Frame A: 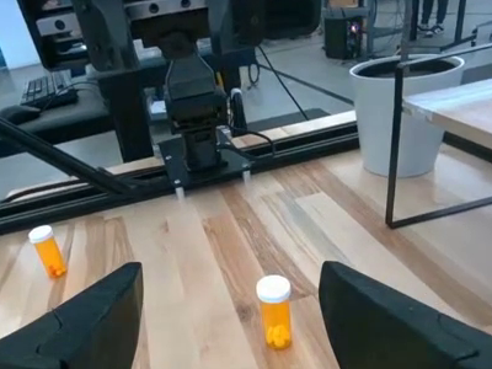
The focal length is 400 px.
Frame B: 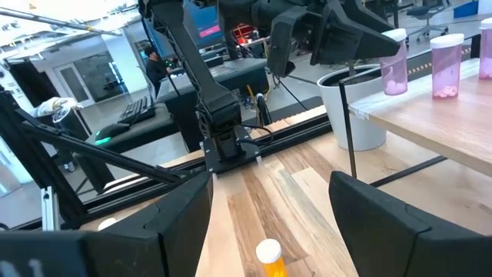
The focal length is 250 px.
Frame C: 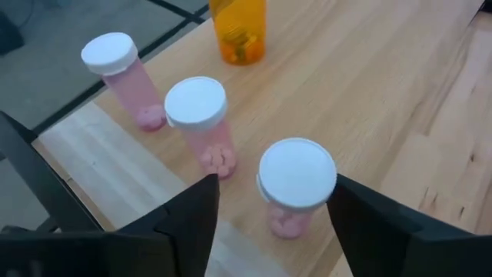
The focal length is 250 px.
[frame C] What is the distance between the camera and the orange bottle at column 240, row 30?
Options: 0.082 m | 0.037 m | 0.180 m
0.180 m
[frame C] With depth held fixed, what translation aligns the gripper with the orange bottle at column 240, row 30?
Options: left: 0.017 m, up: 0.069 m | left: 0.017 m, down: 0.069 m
left: 0.017 m, up: 0.069 m
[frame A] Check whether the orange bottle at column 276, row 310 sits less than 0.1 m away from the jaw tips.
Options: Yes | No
No
